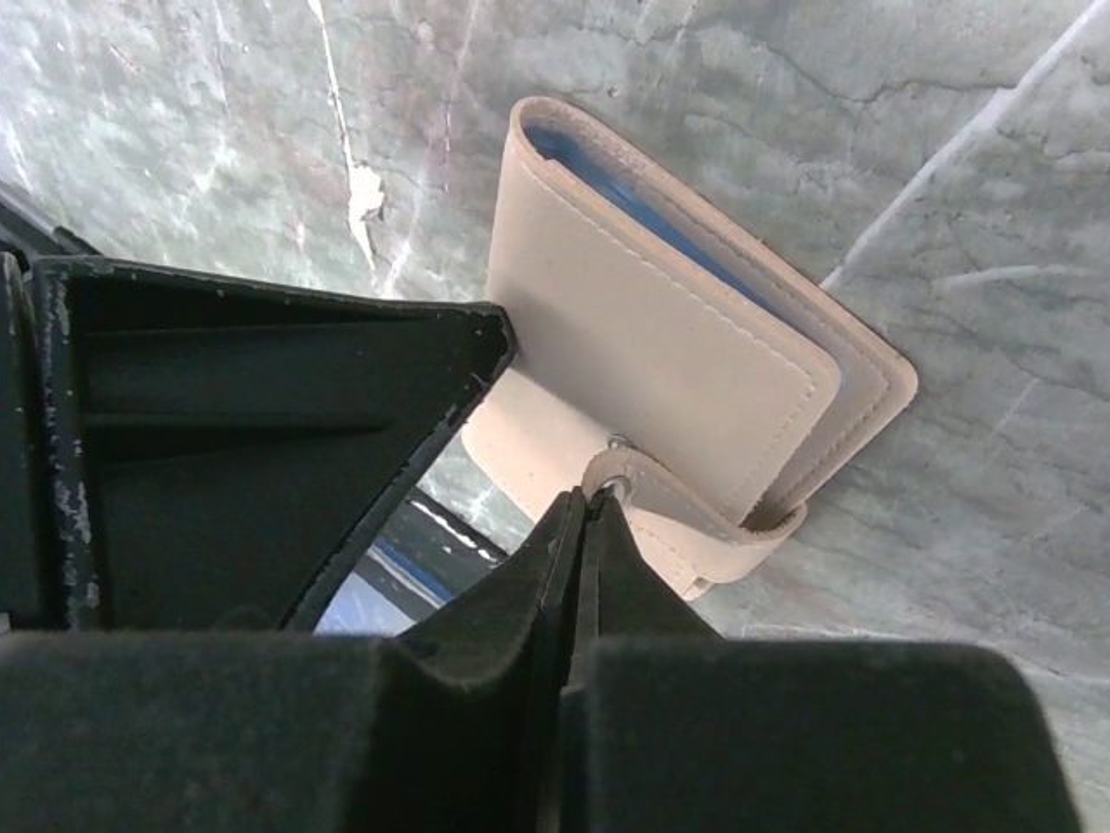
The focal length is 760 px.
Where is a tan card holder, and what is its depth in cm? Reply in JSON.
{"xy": [698, 389], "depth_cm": 13.4}
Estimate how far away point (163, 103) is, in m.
0.228
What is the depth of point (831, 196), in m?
0.112
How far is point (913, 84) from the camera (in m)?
0.096
